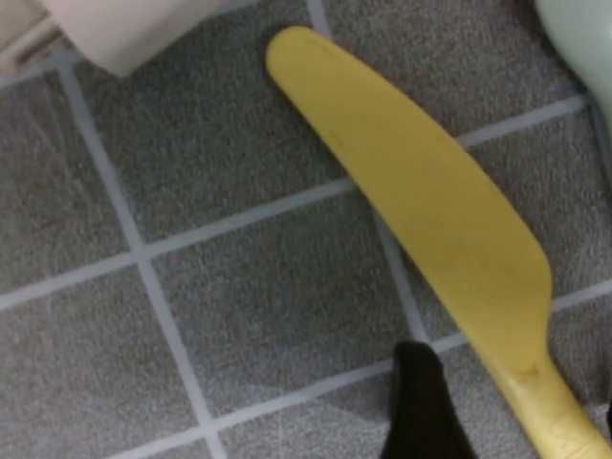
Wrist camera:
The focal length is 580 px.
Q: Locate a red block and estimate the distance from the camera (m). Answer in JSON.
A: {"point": null, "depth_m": null}
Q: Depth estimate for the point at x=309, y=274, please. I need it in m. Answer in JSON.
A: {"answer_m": 0.125}
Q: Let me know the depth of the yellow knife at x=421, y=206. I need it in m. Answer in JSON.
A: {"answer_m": 0.117}
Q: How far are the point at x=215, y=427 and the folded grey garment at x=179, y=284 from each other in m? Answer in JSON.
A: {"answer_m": null}
